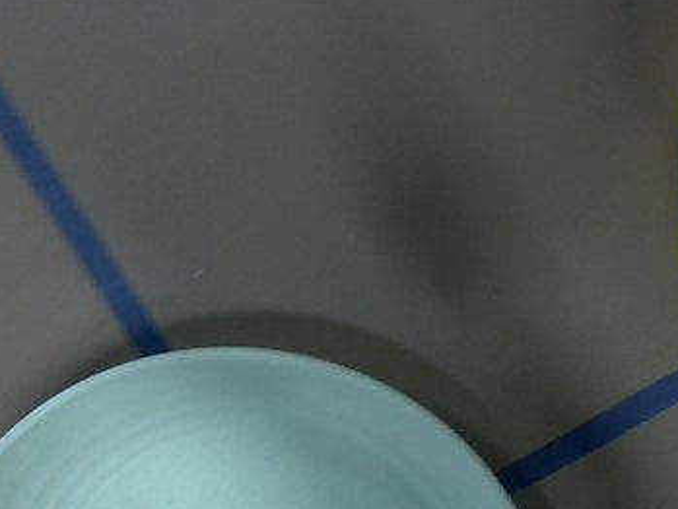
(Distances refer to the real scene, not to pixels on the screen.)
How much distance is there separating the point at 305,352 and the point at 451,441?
5.9 centimetres

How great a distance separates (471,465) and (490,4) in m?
0.14

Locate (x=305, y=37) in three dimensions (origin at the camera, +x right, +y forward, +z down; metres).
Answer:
(-0.010, 0.294, -0.069)

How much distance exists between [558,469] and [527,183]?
3.81 inches

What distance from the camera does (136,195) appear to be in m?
0.30

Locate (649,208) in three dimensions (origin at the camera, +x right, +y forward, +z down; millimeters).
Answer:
(101, 285, -15)

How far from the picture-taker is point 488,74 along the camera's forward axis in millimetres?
288

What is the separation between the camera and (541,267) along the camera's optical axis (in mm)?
290

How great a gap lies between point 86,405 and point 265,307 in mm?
62

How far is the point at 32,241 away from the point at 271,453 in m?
0.10

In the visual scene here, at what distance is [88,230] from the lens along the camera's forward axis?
1.004 feet

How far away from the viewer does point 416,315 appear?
0.30 meters

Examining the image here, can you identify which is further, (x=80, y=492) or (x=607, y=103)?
(x=80, y=492)

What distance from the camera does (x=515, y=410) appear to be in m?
0.29

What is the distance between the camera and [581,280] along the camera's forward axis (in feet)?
0.95

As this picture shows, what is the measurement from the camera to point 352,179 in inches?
11.62

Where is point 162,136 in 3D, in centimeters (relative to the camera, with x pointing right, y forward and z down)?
(-5.6, 30.1, -3.7)

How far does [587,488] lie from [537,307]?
6.5cm

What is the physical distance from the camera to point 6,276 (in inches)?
12.20
